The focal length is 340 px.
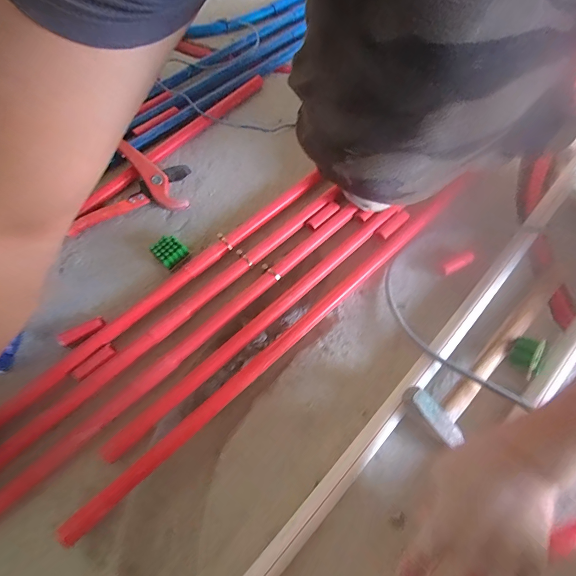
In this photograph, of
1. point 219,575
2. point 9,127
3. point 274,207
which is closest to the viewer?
point 9,127

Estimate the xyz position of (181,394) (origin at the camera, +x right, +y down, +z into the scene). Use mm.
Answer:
(-128, 129, 411)

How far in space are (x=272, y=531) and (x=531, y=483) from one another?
250mm

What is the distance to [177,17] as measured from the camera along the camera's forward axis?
17.7 centimetres

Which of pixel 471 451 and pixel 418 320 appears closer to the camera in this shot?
pixel 471 451

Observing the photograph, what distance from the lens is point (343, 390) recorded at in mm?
423

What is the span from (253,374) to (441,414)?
8.51 inches

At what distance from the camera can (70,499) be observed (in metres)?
0.381

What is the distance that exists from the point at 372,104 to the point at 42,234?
0.239m

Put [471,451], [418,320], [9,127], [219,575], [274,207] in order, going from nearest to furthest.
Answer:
1. [9,127]
2. [471,451]
3. [219,575]
4. [418,320]
5. [274,207]

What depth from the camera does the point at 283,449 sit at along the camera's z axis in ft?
1.304

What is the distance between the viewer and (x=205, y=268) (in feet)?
1.587

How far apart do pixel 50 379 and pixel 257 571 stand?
320mm

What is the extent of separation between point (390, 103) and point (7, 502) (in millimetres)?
508

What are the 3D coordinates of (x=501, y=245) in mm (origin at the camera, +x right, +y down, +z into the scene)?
(321, -64, 513)

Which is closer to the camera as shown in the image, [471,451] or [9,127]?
[9,127]

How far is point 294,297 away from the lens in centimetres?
45.7

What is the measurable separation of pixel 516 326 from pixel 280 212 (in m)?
0.357

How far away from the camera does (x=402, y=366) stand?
433mm

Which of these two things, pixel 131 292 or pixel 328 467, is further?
pixel 131 292

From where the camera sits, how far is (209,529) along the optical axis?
365 mm

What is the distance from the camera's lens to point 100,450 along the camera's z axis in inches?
15.35

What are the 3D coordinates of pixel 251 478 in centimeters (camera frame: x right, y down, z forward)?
(-4.2, 21.5, 38.6)
